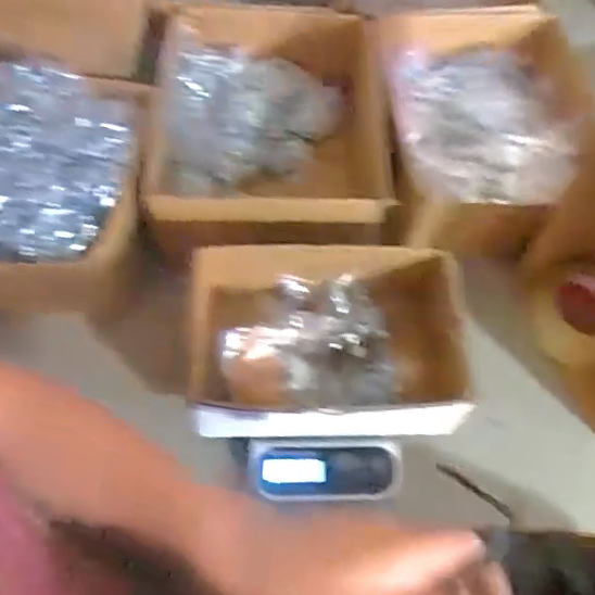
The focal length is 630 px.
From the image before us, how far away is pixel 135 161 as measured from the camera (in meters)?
0.649

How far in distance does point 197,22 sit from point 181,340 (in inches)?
18.87

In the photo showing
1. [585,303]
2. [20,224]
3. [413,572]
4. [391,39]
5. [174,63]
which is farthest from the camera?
[391,39]

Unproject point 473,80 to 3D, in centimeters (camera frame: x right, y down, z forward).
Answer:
(23.7, -29.1, 84.5)

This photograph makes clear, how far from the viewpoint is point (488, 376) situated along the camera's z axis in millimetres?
681

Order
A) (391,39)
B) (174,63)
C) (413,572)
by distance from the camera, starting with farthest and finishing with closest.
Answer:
1. (391,39)
2. (174,63)
3. (413,572)

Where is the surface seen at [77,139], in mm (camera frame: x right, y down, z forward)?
(-224, -161, 640)

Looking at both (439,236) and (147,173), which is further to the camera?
(439,236)

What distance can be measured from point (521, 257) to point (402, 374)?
0.207 meters

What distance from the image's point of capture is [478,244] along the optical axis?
72.0cm

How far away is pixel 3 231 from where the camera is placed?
0.615 metres

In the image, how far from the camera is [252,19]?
854 millimetres

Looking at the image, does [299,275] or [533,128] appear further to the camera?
[533,128]

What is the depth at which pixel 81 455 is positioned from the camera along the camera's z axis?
15.94 inches

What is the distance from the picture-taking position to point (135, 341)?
65.0 cm

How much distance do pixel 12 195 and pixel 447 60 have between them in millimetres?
592

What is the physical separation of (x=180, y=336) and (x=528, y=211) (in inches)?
15.31

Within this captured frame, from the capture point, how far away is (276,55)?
87.9 centimetres

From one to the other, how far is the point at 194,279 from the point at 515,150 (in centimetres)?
44.1

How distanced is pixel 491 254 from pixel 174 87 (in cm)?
42.9

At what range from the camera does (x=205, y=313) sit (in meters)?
0.640

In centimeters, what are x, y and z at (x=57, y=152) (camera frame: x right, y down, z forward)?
(-24.3, -14.7, 63.7)
